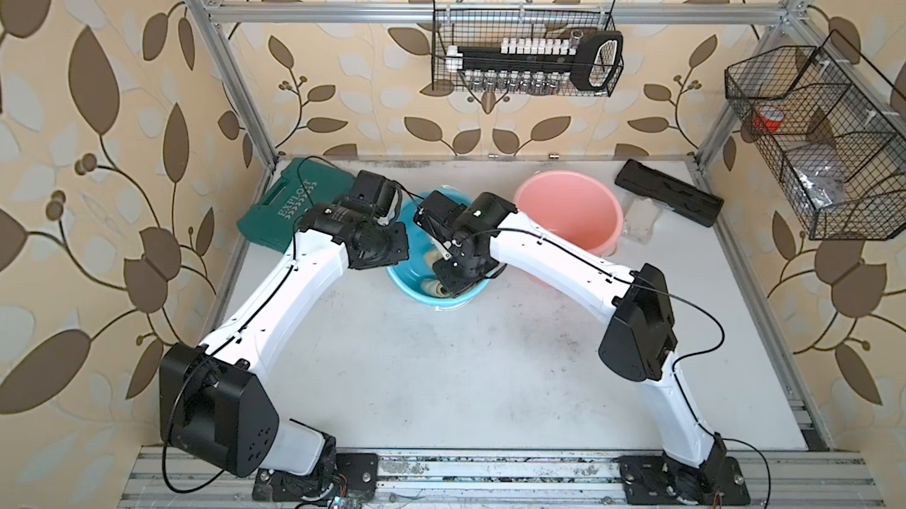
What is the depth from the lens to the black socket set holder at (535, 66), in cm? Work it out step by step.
Opposite edges: (535, 38), (535, 93)
Actual size ≈ 10.7 cm
Apparent size = 93 - 38 = 55 px
Focal length ≈ 450 px
Depth = focal length * actual size / apparent size = 450 * 10.7 / 55 = 87.5 cm
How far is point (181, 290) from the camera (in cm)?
88.9
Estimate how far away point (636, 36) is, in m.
0.99
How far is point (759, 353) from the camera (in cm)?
90.5
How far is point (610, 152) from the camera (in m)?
1.25
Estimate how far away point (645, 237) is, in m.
1.05
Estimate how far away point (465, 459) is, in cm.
78.1
